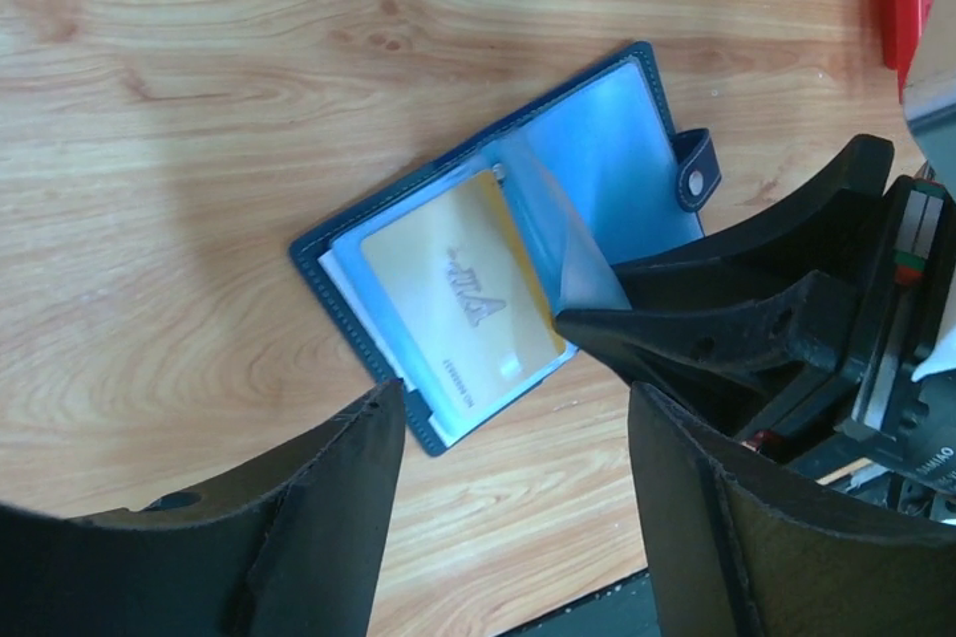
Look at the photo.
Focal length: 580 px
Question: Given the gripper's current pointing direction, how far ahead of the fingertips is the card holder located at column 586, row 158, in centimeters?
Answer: Approx. 10.8 cm

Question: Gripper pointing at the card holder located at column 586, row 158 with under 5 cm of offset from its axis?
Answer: Yep

